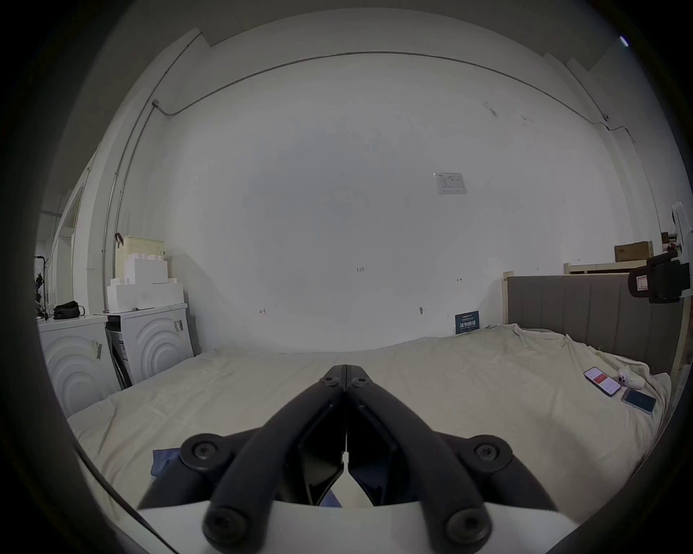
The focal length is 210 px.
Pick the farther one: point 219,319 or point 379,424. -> point 219,319
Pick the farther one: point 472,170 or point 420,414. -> point 472,170
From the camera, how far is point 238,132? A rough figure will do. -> 1.24 m
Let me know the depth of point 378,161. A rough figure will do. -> 1.17 m
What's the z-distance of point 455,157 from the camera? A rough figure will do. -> 1.14 m
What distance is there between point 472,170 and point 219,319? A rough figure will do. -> 2.06 m
